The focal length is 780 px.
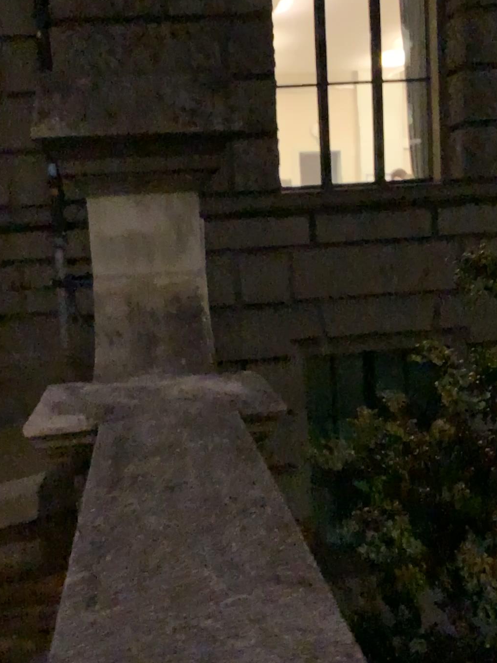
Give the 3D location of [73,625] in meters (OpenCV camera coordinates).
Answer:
(-0.21, 0.35, 0.94)

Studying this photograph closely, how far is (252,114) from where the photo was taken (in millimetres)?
2740

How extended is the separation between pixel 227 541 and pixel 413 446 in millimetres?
1105

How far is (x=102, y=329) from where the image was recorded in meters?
2.69

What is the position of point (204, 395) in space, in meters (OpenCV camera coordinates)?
(-0.11, 0.16, 1.98)

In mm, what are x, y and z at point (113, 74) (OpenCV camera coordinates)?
(-512, -977, 2926)

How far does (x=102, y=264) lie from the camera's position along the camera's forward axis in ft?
9.15

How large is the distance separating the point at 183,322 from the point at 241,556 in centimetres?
169

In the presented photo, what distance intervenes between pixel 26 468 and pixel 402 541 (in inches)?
44.0

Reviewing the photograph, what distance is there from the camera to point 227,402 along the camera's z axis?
192 centimetres

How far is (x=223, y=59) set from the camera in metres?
2.89

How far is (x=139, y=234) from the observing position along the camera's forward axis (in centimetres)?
281

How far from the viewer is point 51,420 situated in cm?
197

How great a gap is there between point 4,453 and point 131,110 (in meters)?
1.26

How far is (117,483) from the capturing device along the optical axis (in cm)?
142

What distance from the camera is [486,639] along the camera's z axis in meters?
1.99

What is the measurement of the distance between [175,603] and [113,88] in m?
2.26

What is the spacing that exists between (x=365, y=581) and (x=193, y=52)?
2038 mm
